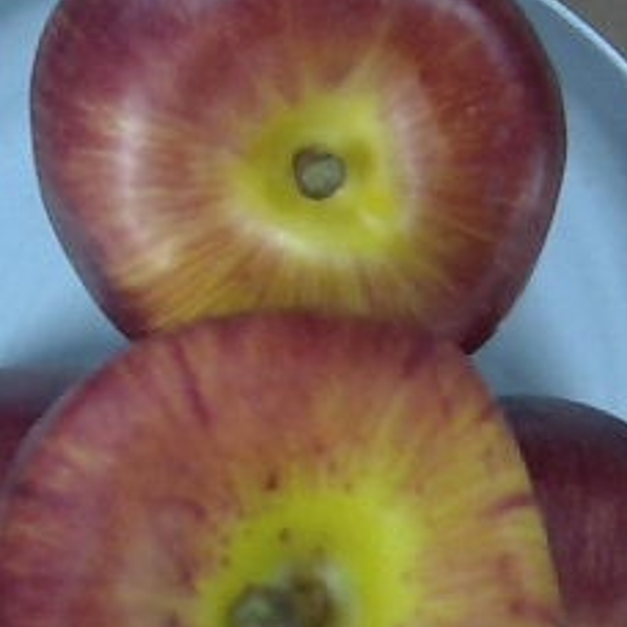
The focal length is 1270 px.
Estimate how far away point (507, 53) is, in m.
0.167
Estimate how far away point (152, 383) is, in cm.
12.8
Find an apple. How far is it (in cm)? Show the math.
Pixel: (292, 103)
Opposite edges: (31, 96), (561, 118)
Size in pixels = √((561 - 31)² + (118 - 96)²) = 530 px
Physical size ≈ 7.2 cm
Depth = focal length × physical size / size in pixels = 1270 × 7.2 / 530 = 17.3 cm
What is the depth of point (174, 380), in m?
0.127
